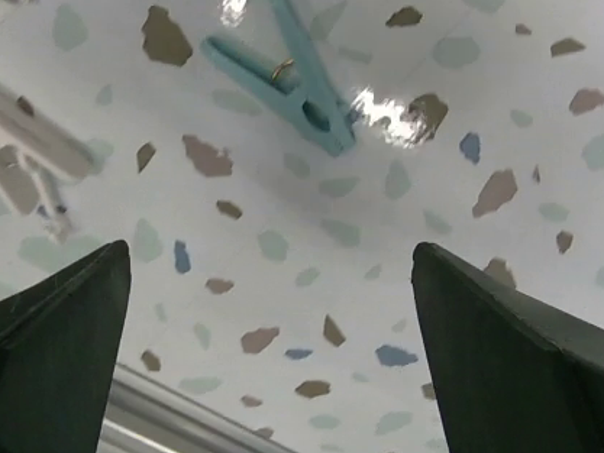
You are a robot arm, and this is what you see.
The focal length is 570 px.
Query: Can you tell me whether the surface at (255, 175) or the surface at (462, 45) is closer to the camera?
Result: the surface at (462, 45)
Query: Can you tell me whether the surface at (429, 280) or the surface at (474, 125) is closer to the camera?
Result: the surface at (429, 280)
Query: Can you tell me whether the surface at (368, 151) or the surface at (445, 371) is closer to the camera?
Result: the surface at (445, 371)
Query: Could you check if the surface at (125, 261) is closer to the camera than 0.3 meters? Yes or no?
Result: yes
